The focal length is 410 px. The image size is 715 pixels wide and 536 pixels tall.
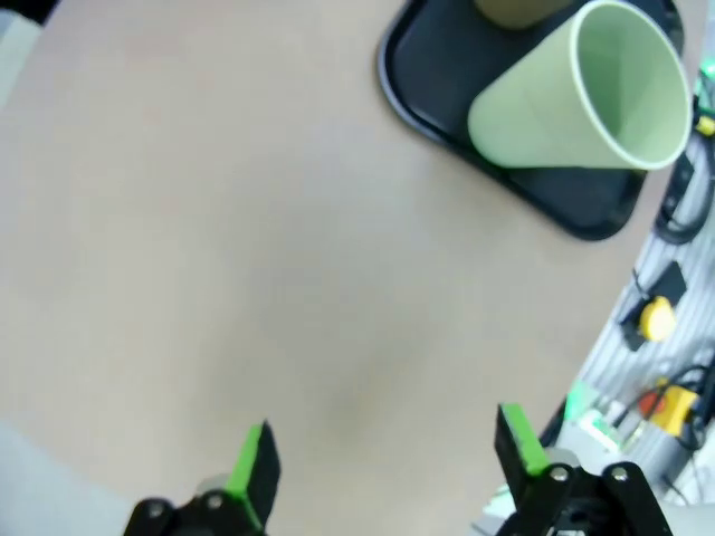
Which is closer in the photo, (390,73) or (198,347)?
(390,73)

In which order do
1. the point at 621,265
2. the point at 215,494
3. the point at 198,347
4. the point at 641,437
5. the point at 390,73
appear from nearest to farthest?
the point at 215,494
the point at 390,73
the point at 198,347
the point at 621,265
the point at 641,437

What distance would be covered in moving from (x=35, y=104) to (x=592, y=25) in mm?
411

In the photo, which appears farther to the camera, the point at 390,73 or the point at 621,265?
the point at 621,265

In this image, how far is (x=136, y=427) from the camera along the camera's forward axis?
0.312 m

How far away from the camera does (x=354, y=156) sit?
29.0 centimetres

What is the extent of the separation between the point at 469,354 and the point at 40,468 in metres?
0.489

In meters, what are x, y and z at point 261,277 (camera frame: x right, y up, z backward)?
(-0.071, -0.002, -0.300)

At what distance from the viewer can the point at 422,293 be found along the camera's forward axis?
0.316 m

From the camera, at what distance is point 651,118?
176 millimetres

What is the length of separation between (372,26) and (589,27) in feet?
0.543

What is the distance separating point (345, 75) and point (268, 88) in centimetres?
5.8

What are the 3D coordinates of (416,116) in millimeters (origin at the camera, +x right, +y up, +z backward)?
(44, 116, -283)

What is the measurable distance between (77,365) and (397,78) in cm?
35.7

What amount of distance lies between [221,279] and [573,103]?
257mm

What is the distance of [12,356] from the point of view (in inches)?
11.27

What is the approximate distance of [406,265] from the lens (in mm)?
310

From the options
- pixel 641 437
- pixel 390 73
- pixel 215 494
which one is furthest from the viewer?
pixel 641 437

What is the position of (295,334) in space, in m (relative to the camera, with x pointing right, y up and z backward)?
(-0.047, -0.046, -0.311)

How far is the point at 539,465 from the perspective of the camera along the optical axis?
95 mm

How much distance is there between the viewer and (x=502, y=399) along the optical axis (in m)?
0.343

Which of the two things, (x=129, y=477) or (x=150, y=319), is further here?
(x=129, y=477)

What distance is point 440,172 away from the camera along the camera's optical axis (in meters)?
0.299
